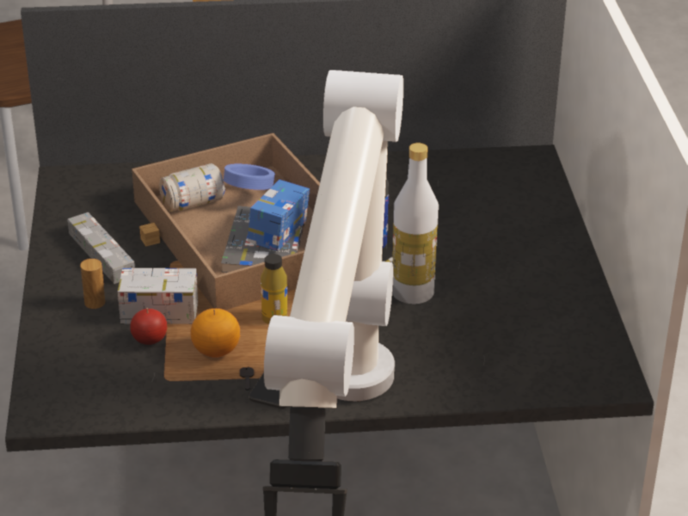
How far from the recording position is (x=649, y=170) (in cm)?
254.4

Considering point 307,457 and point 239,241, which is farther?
point 239,241

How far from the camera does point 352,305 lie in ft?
8.149

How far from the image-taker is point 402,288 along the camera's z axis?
278.7cm

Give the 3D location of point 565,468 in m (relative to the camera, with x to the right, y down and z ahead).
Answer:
(0.463, 0.440, 3.291)

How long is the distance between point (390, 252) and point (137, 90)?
656 millimetres

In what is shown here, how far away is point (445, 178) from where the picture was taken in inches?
123.64

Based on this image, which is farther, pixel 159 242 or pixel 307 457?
pixel 159 242

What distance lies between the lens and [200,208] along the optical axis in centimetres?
304.0

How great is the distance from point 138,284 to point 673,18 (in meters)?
3.078

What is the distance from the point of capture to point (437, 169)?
10.389ft

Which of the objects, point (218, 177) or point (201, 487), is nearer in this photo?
point (218, 177)

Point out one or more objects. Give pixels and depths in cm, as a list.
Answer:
- bottle [273, 288]: 269.9 cm

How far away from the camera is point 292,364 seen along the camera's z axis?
83.95 inches

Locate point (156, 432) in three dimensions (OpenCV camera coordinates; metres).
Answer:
(-0.300, 0.279, 2.521)

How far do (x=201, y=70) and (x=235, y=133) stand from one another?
0.539ft

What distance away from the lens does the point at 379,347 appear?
264.1cm

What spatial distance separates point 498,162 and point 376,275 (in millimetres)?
788
